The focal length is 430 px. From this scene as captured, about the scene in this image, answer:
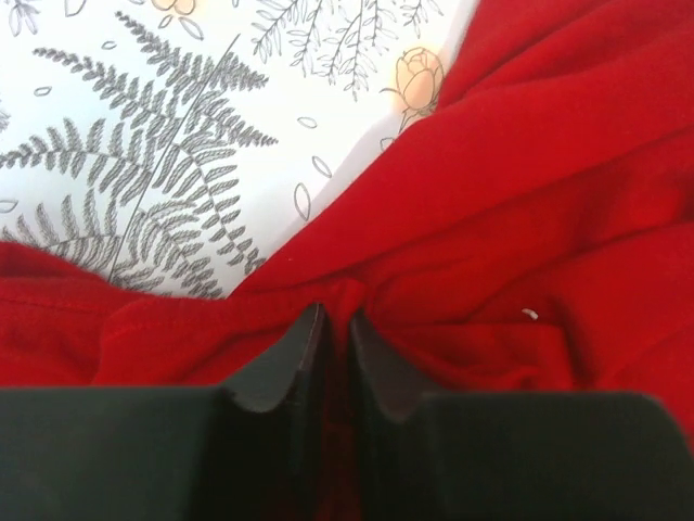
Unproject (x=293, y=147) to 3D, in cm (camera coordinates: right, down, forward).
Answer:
(-1.5, -3.9, 14.2)

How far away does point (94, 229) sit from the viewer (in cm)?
14.3

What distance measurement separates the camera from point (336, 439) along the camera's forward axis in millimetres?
125

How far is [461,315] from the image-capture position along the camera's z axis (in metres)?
0.136

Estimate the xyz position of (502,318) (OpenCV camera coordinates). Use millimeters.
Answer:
(49, 16, 128)

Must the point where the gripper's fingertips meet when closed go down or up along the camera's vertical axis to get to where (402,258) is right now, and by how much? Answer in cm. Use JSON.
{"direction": "up", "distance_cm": 2.0}

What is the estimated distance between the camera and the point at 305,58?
0.136 metres

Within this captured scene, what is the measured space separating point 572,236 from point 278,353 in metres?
0.087

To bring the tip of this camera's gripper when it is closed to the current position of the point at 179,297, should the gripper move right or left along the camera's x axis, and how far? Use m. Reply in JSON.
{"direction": "left", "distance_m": 0.049}

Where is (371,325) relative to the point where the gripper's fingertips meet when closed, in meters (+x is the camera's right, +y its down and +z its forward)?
(0.011, -0.001, -0.028)

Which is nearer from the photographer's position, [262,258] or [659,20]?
[659,20]

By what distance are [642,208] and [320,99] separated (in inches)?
3.85

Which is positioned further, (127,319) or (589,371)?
(127,319)

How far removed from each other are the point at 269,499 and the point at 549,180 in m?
0.095

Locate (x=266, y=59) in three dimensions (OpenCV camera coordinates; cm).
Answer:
(-2.3, -6.6, 13.5)

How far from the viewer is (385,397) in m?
0.072

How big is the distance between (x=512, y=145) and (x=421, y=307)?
0.185 ft

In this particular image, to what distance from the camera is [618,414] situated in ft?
0.103

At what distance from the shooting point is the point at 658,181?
0.105m

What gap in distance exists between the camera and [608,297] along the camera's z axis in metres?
0.106

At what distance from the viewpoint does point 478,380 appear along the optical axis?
113 mm

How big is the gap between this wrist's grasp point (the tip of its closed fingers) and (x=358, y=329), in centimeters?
3.3

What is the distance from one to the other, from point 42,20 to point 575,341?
180mm

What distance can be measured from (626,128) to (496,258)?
4.6 centimetres

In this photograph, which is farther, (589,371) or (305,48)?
(305,48)
